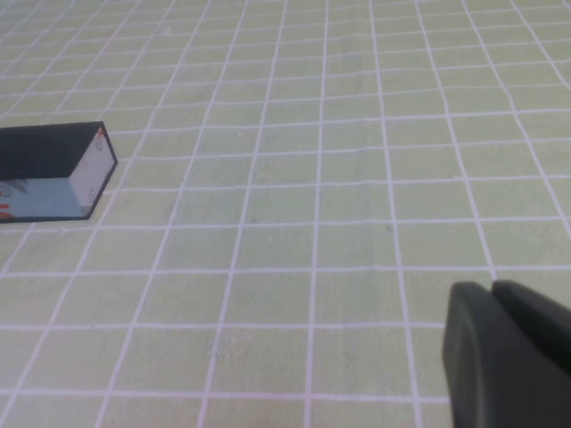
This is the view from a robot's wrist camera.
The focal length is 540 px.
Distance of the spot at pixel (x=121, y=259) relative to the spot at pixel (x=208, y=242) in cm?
5.5
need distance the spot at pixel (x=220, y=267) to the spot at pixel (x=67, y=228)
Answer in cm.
12.0
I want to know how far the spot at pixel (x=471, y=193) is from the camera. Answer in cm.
36.1
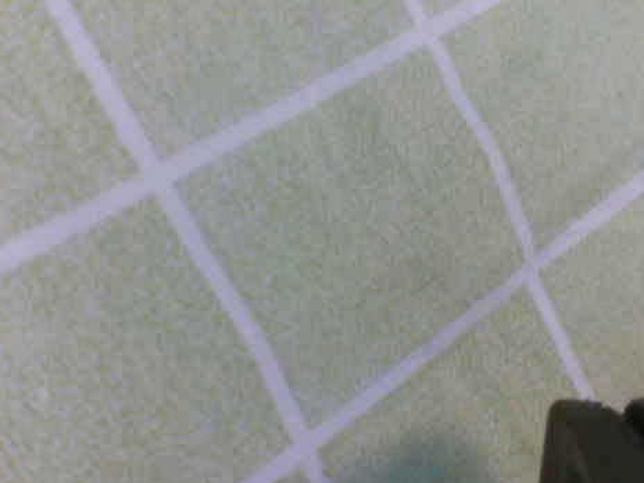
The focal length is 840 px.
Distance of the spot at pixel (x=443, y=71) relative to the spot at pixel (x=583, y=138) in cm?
2.9
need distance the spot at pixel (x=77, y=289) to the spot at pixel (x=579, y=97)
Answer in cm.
8.6
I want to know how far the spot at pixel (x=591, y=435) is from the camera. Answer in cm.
9.7
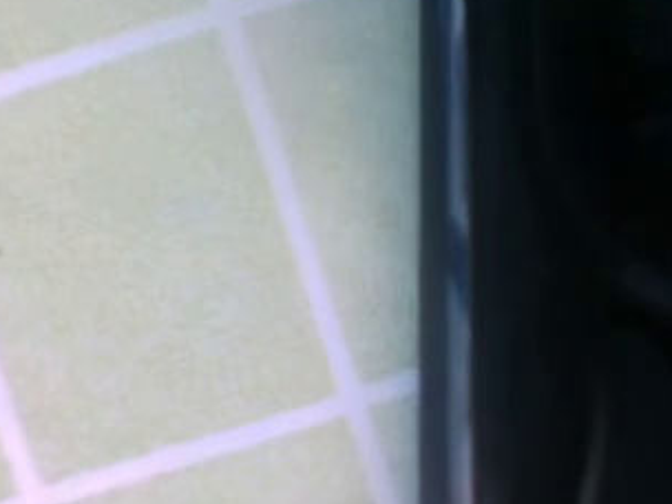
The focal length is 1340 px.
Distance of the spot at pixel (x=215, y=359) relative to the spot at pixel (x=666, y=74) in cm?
6.1
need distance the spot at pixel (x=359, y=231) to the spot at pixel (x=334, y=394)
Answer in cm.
2.0
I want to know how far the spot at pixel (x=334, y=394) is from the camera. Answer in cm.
15.8
